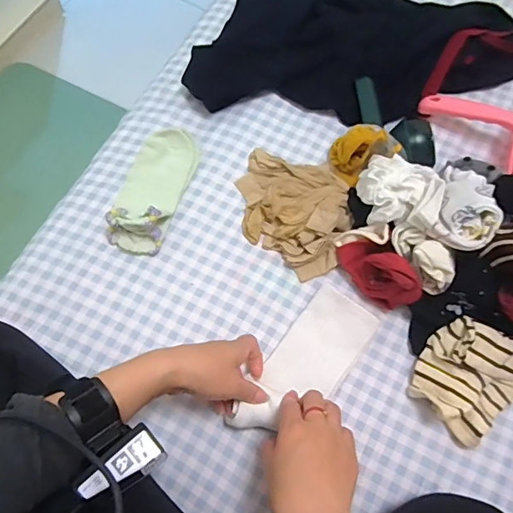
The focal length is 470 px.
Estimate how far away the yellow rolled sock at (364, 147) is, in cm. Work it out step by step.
Endpoints: (332, 172), (387, 133)
Real span ≈ 8.3 cm
Span in the image = √((387 − 332)² + (172 − 133)²) = 67 px
Depth = focal length × real span ÷ span in the image = 470 × 8.3 ÷ 67 = 58.2 cm
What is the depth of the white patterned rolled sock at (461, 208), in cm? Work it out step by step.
Endpoints: (467, 170), (466, 251)
Real span ≈ 8.8 cm
Span in the image = √((467 − 466)² + (251 − 170)²) = 81 px
Depth = focal length × real span ÷ span in the image = 470 × 8.8 ÷ 81 = 51.1 cm
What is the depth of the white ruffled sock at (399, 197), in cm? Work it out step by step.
Endpoints: (355, 189), (444, 189)
Real span ≈ 9.8 cm
Span in the image = 444 − 355 = 89 px
Depth = focal length × real span ÷ span in the image = 470 × 9.8 ÷ 89 = 51.8 cm
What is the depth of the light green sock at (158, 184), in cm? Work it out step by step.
Endpoints: (181, 129), (124, 251)
Real span ≈ 16.4 cm
Span in the image = √((181 − 124)² + (251 − 129)²) = 135 px
Depth = focal length × real span ÷ span in the image = 470 × 16.4 ÷ 135 = 57.1 cm
